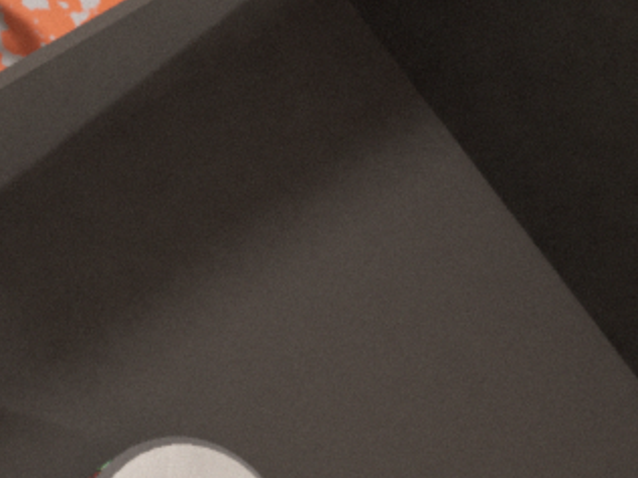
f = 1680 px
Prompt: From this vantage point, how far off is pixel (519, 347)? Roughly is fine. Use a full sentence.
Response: Pixel (519, 347) appears at a camera distance of 737 mm.

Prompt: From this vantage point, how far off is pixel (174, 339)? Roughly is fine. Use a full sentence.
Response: From the lens, pixel (174, 339) is about 661 mm away.

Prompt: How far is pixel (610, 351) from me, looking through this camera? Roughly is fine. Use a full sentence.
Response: Judging by eye, pixel (610, 351) is 759 mm from the camera.

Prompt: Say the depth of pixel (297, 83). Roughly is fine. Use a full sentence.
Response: Looking through the camera, pixel (297, 83) is about 733 mm away.

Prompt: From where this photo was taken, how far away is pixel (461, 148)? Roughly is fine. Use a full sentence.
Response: The depth of pixel (461, 148) is 761 mm.

